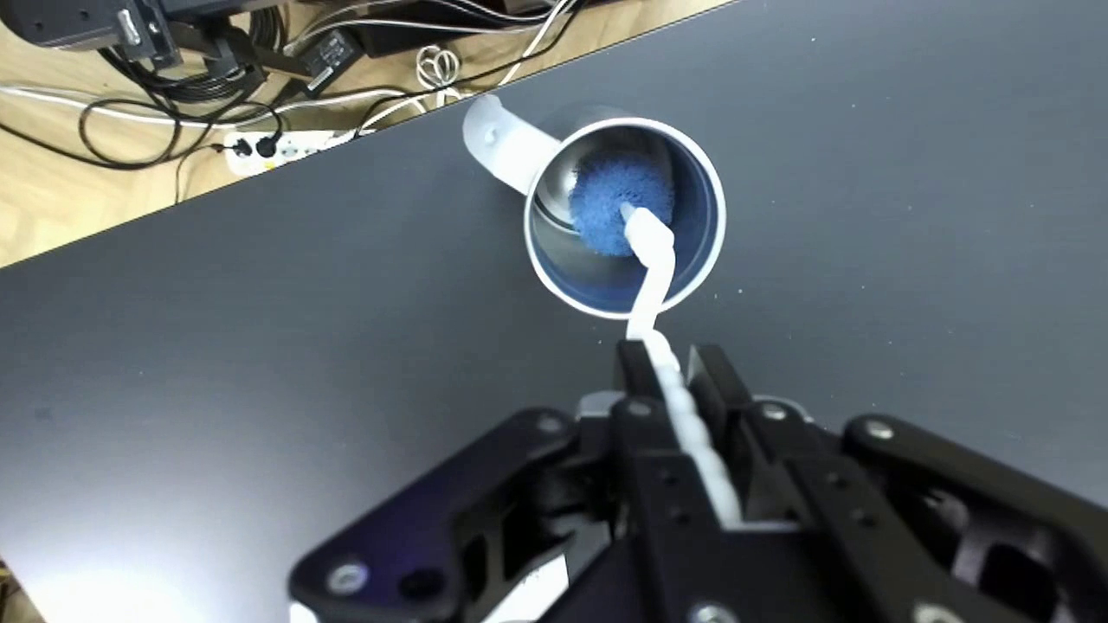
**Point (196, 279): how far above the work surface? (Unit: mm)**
Point (196, 279) is 0 millimeters above the work surface.

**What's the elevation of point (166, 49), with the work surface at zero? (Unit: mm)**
Point (166, 49) is 69 millimeters above the work surface.

